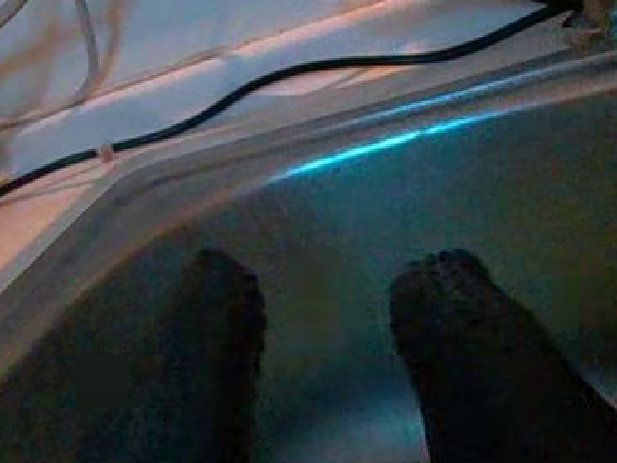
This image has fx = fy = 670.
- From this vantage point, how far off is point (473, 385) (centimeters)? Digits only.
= 7.6
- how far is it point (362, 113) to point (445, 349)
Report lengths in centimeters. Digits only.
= 24.7
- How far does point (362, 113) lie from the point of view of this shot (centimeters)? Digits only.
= 31.9
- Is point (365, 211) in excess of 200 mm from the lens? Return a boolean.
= True
